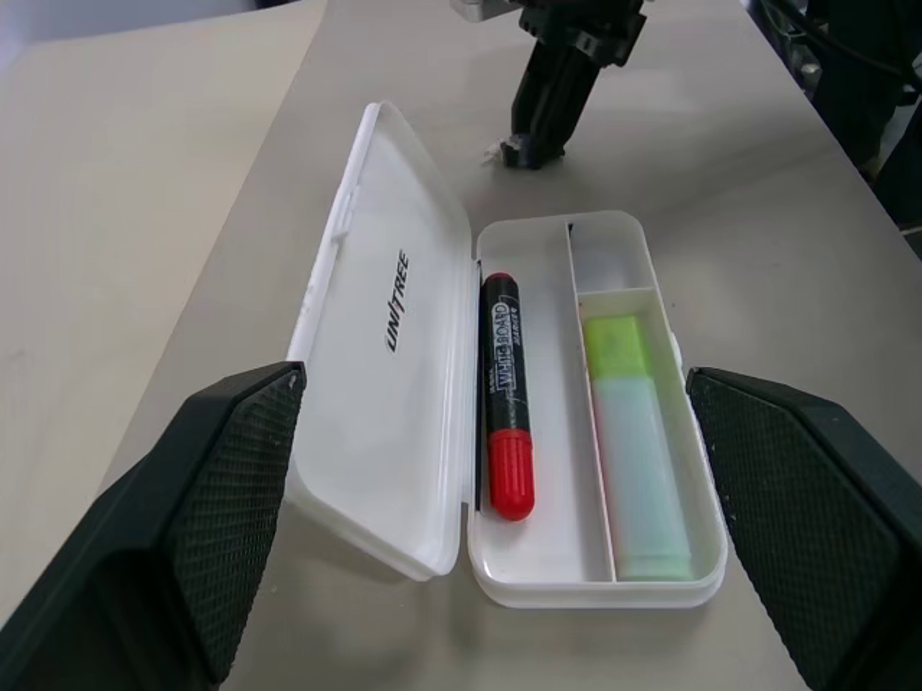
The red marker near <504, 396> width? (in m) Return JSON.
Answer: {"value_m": 0.018}
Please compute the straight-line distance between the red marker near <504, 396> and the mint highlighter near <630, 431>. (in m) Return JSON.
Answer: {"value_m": 0.051}
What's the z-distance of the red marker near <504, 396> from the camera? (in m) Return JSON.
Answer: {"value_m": 0.225}
